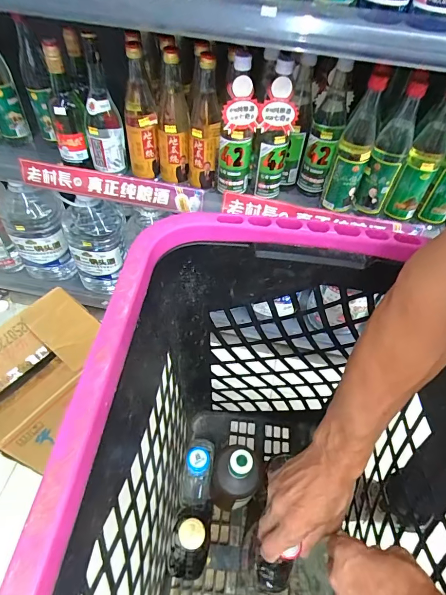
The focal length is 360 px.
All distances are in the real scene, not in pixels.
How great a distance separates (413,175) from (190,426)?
0.63m

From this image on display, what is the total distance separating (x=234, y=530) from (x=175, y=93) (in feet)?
2.67

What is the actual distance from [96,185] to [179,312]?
0.47 m

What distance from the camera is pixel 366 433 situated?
1.113 feet

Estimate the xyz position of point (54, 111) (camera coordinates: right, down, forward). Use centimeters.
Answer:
(-32.4, -35.8, 70.1)

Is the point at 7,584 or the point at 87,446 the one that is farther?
the point at 87,446

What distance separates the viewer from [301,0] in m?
0.49

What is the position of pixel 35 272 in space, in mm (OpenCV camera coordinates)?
(-537, -72, 1041)

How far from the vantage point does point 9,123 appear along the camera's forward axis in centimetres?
80.9

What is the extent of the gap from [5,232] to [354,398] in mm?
971

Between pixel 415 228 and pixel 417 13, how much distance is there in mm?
369

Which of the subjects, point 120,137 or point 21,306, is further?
point 21,306

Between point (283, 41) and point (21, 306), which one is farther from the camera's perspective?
point (21, 306)

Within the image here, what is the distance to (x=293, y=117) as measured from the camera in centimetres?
64.0

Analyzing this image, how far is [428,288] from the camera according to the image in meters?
0.28

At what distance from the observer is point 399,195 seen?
2.314 ft

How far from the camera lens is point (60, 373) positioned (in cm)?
78.5

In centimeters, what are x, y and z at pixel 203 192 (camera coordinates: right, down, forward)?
(-4.1, -22.3, 77.1)

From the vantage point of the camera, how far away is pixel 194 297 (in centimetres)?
46.7

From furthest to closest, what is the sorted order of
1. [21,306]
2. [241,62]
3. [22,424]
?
[21,306] → [22,424] → [241,62]

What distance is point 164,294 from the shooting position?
0.43 m

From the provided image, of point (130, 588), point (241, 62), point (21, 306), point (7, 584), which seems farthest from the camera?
point (21, 306)

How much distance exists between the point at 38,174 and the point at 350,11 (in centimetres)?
65.9
